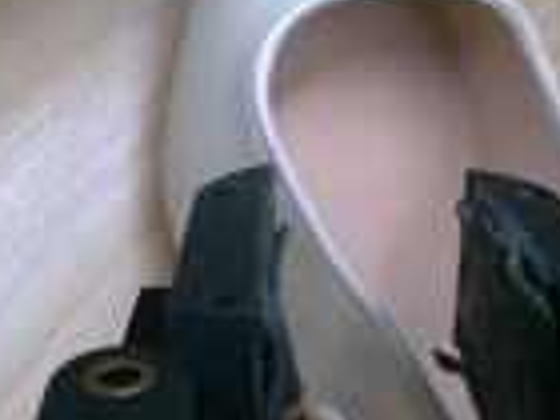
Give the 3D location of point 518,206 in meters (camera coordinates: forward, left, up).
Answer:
(0.096, -0.026, 0.000)

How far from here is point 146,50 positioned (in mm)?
191

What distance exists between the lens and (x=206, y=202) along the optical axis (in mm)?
100

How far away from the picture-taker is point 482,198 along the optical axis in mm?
103

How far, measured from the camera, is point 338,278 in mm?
123

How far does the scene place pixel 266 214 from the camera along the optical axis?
97 mm

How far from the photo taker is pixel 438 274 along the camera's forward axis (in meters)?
0.194

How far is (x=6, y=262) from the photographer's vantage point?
0.163 m

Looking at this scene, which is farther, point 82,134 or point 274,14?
point 82,134

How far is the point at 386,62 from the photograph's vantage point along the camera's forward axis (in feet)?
0.656

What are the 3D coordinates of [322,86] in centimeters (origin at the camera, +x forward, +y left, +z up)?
(19.4, -0.9, 2.8)

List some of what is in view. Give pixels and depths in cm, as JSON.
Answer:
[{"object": "shoe", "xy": [378, 130], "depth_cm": 19.8}]

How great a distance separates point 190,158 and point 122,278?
0.027 metres

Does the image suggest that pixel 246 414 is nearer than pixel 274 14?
Yes

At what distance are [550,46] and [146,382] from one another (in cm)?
19.9

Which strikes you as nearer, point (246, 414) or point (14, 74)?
point (246, 414)

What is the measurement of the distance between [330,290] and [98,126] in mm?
77

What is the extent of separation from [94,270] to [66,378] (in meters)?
0.097
